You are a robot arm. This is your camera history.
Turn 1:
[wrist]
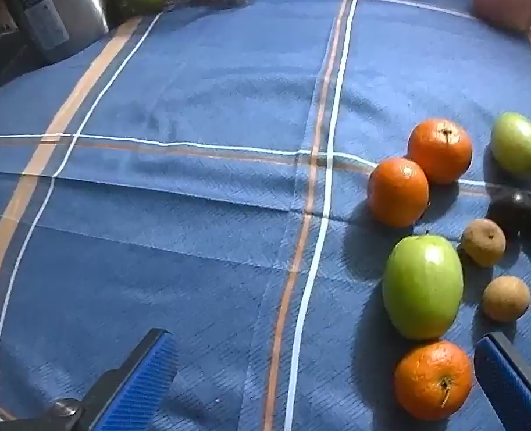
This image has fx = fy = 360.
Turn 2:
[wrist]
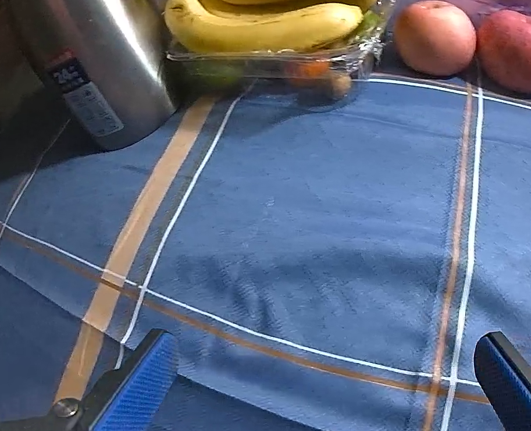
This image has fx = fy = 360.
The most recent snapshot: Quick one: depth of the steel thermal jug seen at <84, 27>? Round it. about 22 cm
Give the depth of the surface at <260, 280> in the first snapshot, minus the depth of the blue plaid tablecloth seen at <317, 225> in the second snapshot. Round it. -4 cm
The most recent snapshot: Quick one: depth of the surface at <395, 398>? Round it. about 16 cm
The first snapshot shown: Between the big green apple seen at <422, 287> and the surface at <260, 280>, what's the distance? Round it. about 8 cm
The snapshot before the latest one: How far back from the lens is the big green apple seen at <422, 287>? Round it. about 14 cm
